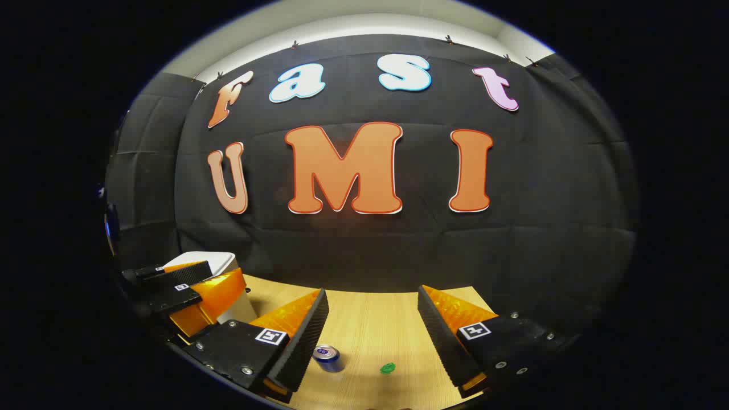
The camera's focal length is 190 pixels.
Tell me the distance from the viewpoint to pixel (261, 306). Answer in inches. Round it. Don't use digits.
twenty inches
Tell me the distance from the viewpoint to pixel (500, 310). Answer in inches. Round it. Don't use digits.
twenty-five inches
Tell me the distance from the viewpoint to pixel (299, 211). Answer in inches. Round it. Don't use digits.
twenty-three inches
